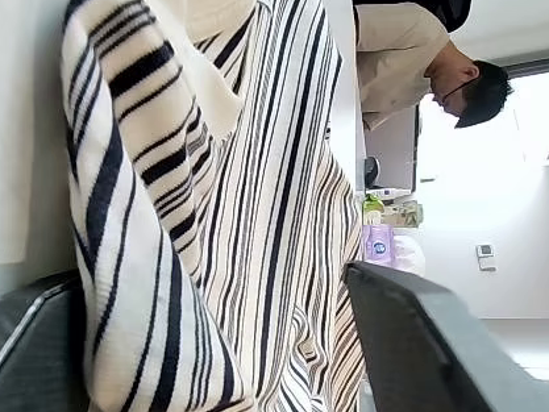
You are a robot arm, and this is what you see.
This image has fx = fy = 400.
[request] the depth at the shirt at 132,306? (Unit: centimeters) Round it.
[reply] Around 7 centimeters.
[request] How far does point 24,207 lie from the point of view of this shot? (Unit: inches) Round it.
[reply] Around 3 inches.
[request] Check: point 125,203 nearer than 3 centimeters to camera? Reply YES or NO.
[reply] NO.
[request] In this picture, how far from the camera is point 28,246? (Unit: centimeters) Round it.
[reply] Around 8 centimeters.
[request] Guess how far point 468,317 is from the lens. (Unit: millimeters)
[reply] Around 69 millimeters.
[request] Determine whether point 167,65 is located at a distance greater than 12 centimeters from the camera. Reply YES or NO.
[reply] NO.
